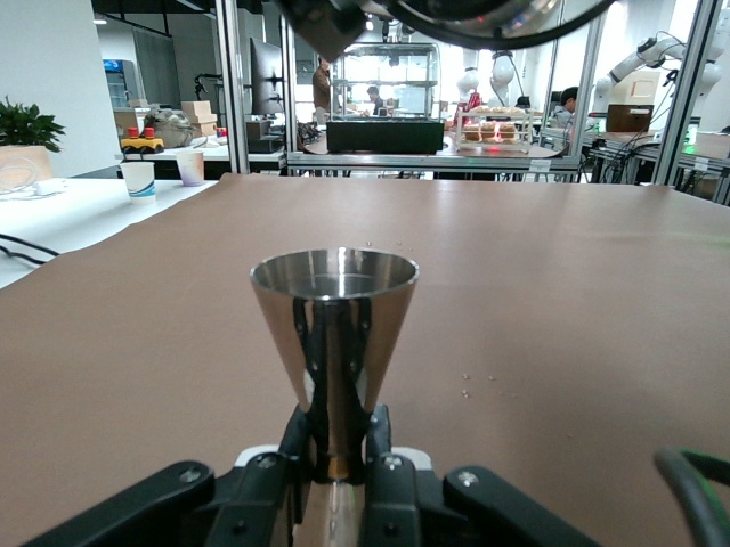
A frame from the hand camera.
**Question:** Which one is deeper in the image, pixel [452, 158] or the metal cup at [334, 331]?
A) pixel [452, 158]
B) the metal cup at [334, 331]
**Answer:** A

**Question:** Which one is deeper in the image, pixel [354, 389] or pixel [333, 228]?
A) pixel [354, 389]
B) pixel [333, 228]
**Answer:** B

**Question:** Which one is deeper in the image, pixel [666, 317] or pixel [323, 276]?
A) pixel [666, 317]
B) pixel [323, 276]
**Answer:** A

**Question:** Which one is deeper in the image, pixel [643, 197] or pixel [475, 19]?
A) pixel [643, 197]
B) pixel [475, 19]
**Answer:** A

**Question:** How far apart, point to point, are pixel [643, 197] and the metal cup at [334, 331]?
A) 45.9 inches
B) 88.9 inches
C) 172.0 inches
**Answer:** A

**Question:** Give me the direct distance from pixel [323, 276] to pixel [475, 19].
A) 4.1 inches
B) 7.2 inches
**Answer:** B

**Question:** I'd like to know the distance between pixel [354, 389] and pixel [333, 228].
A) 25.8 inches
B) 46.1 inches
C) 8.1 inches
D) 14.4 inches
**Answer:** A

